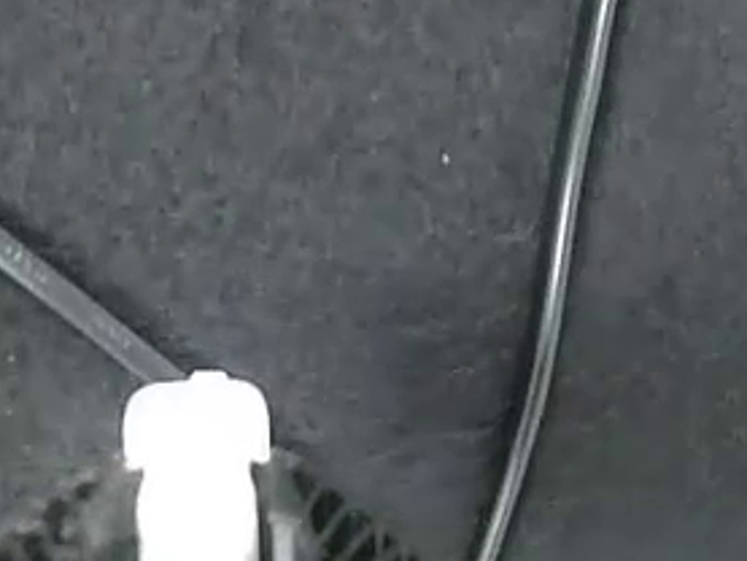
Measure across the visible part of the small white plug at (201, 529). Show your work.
Physical size ≈ 1.2 cm
Opposite edges: (138, 529), (257, 529)
Size in pixels = 257 − 138 = 119 px
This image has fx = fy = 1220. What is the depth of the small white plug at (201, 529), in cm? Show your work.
Distance from the camera = focal length × physical size / size in pixels = 1220 × 1.2 / 119 = 12.3 cm
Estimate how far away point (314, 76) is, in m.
0.164
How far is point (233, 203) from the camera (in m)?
0.166
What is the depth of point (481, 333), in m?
0.170
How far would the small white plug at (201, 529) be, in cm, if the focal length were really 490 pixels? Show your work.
Distance from the camera = focal length × physical size / size in pixels = 490 × 1.2 / 119 = 4.9 cm
